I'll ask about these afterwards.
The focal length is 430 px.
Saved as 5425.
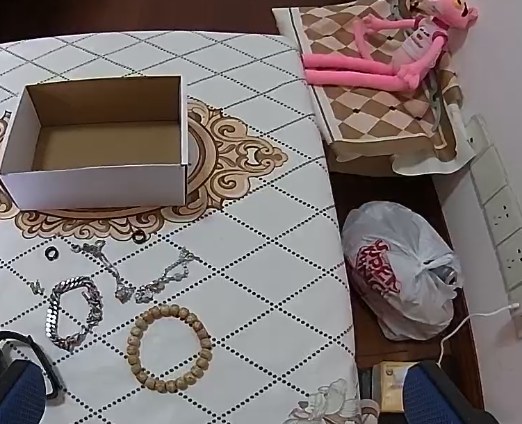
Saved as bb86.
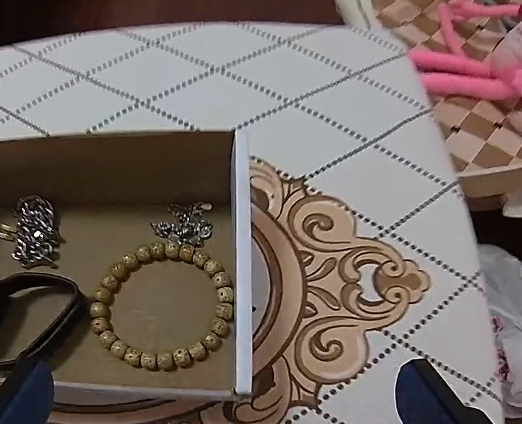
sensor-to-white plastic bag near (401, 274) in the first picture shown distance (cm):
73.2
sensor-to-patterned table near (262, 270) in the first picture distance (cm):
40.9
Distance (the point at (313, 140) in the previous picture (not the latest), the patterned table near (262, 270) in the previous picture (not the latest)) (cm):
18.0
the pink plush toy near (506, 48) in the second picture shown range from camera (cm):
59.6
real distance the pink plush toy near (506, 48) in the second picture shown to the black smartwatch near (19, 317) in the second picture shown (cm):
75.1
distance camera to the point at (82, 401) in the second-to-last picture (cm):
32.0
